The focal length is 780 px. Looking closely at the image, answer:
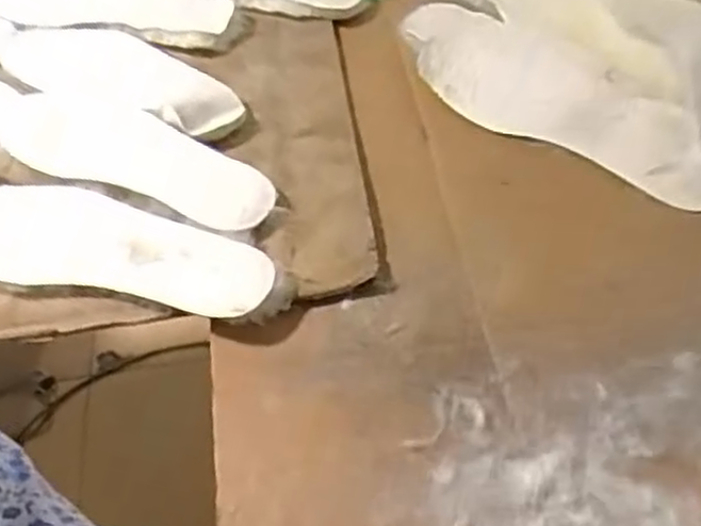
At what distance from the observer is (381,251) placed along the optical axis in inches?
22.84

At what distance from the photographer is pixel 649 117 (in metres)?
0.608

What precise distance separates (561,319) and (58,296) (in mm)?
355

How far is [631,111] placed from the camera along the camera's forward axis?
0.615 m

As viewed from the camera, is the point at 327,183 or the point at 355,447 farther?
the point at 327,183

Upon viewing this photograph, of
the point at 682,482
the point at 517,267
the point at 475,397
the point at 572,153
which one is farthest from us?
the point at 572,153

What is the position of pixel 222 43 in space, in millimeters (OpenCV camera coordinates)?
(-121, -208, 734)

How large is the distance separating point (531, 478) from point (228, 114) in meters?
0.380

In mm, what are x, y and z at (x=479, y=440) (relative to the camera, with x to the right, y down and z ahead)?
(79, 108, 480)

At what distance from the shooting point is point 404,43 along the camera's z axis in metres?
0.745

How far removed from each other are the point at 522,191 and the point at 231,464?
308 mm

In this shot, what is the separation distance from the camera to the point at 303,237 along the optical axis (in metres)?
0.579

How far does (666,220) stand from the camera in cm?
58.1

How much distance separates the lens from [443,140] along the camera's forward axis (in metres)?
0.670

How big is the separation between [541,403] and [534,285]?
91 millimetres

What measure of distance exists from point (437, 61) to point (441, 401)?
0.334 meters

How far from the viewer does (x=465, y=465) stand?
18.49 inches

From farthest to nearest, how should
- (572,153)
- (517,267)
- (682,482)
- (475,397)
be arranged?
(572,153) → (517,267) → (475,397) → (682,482)

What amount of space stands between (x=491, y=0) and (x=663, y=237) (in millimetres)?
310

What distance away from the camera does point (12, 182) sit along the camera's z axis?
2.076 ft

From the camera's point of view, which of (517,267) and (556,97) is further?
(556,97)

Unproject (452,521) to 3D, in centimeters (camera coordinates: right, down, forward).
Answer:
(5.8, 14.8, 45.0)

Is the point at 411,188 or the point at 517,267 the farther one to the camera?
the point at 411,188
